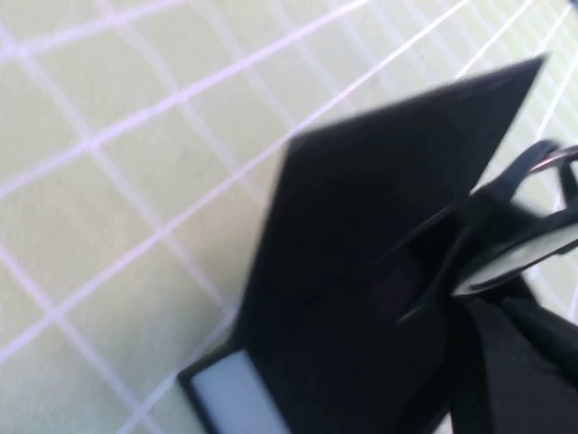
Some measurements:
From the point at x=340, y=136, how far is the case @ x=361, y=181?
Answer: 27 mm
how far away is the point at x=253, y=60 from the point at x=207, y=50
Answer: 26 mm
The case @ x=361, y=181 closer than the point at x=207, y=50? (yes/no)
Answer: Yes
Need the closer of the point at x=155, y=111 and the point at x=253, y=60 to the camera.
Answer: The point at x=155, y=111
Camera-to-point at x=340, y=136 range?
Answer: 133 mm
